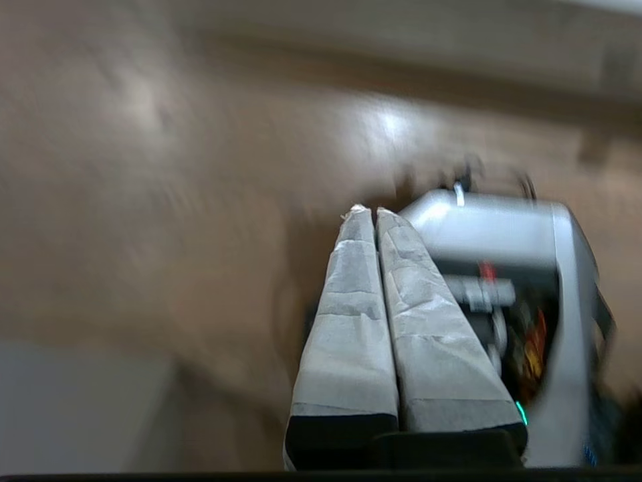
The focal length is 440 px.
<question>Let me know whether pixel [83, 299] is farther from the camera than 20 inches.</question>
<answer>Yes.</answer>
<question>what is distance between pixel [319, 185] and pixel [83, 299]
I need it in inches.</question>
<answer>22.0</answer>
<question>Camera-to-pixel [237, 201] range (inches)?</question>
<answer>36.1</answer>
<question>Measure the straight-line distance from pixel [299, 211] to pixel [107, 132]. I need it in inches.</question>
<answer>16.1</answer>
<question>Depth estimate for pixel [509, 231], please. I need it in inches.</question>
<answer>28.2</answer>
